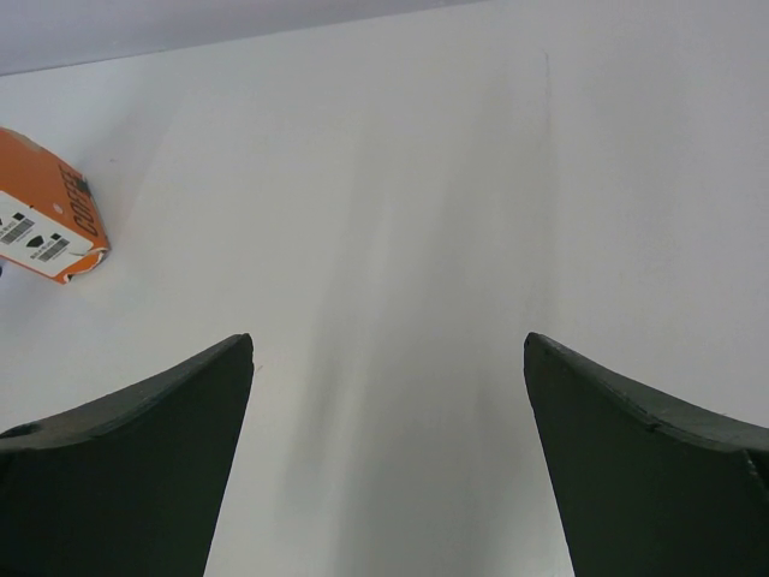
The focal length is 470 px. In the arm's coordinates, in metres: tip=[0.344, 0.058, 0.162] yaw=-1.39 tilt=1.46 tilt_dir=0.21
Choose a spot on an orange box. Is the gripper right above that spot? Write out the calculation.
Orange box: pixel (52, 228)
Going straight down, the gripper lands at: (450, 451)
Error right in the image ≈ -0.298 m
Error up in the image ≈ 0.175 m
Image right, in the arm's axes = (cos(yaw), sin(yaw)) = (cos(-1.39), sin(-1.39)) = (0.180, -0.984)
Image up, in the arm's axes = (-sin(yaw), cos(yaw)) = (0.984, 0.180)
Move = error right · image right + error up · image up = -0.298 · (0.180, -0.984) + 0.175 · (0.984, 0.180) = (0.119, 0.325) m
New position = tip + move = (0.344, 0.058) + (0.119, 0.325) = (0.463, 0.383) m
Distance to move = √(0.119² + 0.325²) = 0.346 m
Lined up (within 0.02 m)? 0.346 ≥ 0.02, so no
